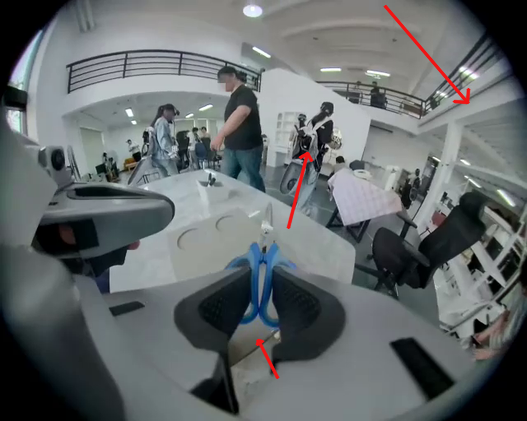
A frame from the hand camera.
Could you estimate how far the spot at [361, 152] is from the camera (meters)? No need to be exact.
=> 2.7
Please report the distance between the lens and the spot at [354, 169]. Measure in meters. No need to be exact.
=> 2.7
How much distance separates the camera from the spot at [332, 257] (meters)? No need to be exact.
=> 0.3
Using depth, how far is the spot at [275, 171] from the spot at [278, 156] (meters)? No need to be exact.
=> 0.8
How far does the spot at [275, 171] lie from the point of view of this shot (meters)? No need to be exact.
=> 3.8
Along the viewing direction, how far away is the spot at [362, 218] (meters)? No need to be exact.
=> 1.1
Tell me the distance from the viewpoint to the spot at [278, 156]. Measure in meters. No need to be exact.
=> 4.1
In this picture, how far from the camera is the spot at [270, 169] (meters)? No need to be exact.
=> 3.9
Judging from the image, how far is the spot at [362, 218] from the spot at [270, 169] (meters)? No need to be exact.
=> 3.2
